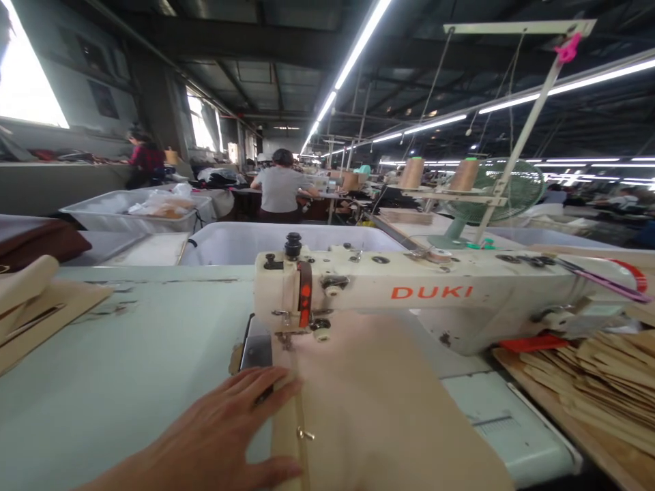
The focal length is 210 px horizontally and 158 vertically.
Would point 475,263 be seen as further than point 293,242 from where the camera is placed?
Yes

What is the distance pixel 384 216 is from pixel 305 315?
1.33 metres

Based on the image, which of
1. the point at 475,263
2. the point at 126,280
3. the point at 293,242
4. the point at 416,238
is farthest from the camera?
the point at 416,238

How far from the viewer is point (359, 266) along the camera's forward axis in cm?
24.3

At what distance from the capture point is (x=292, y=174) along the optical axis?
175.4 centimetres

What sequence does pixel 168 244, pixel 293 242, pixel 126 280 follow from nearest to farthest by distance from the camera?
pixel 293 242
pixel 126 280
pixel 168 244

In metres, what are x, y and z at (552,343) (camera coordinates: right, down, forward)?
(0.353, 0.204, 0.331)

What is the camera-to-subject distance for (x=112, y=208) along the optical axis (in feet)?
4.84

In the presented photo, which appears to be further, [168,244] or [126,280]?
[168,244]

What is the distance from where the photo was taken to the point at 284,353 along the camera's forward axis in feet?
1.07

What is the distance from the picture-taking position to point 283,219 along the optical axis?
1.97 metres

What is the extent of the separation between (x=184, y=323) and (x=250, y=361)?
0.15 metres

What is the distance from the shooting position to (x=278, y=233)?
1.28 meters

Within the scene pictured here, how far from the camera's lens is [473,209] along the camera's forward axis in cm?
91.1

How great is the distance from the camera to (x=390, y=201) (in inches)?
59.58

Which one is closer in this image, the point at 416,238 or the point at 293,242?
the point at 293,242

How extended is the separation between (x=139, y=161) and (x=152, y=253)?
3.66 metres

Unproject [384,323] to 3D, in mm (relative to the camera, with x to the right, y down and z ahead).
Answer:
(111, 200, 410)

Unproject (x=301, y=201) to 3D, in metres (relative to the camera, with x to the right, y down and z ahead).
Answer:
(-0.274, -0.638, 2.266)

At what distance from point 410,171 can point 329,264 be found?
51.6 cm

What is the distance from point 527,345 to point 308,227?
116.8 cm

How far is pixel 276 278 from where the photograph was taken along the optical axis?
216 millimetres

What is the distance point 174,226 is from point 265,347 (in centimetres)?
133.3
